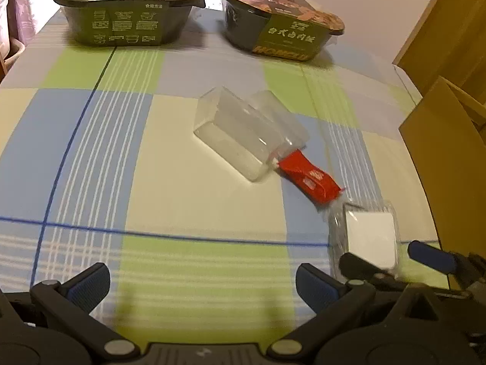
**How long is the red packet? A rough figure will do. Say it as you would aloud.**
Sixty-nine millimetres.

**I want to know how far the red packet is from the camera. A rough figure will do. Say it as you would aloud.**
Two hundred seventy-seven millimetres.

